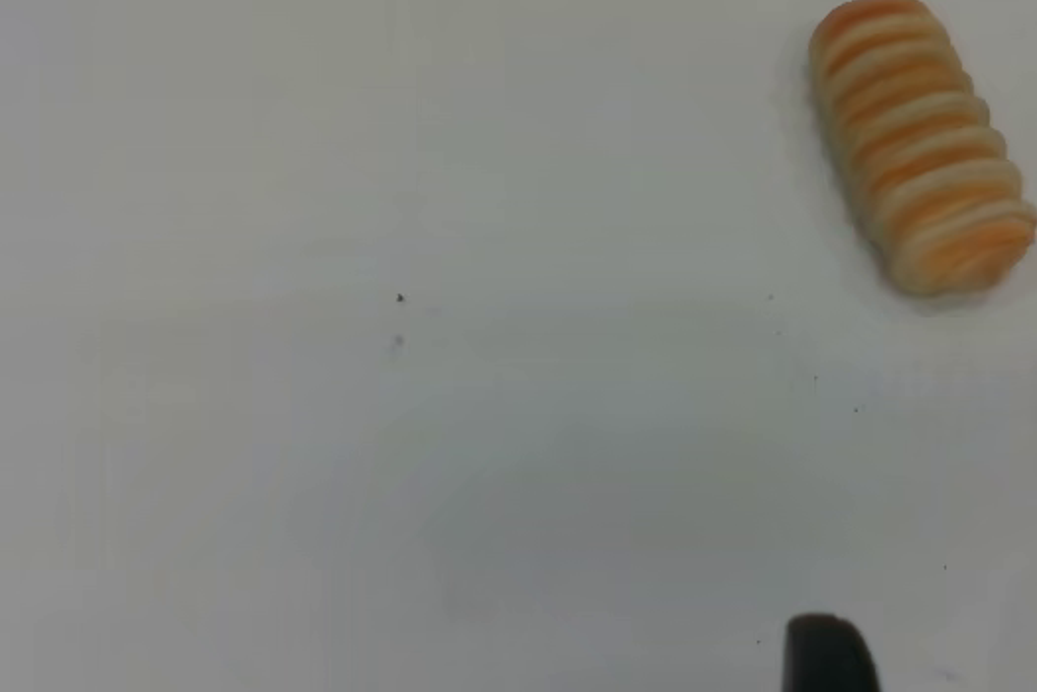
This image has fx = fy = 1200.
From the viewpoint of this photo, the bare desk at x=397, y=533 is 18 in away.
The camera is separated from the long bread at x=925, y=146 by 19 in.
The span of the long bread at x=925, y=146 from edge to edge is 3 in.
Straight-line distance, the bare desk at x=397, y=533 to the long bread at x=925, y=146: 10 in.
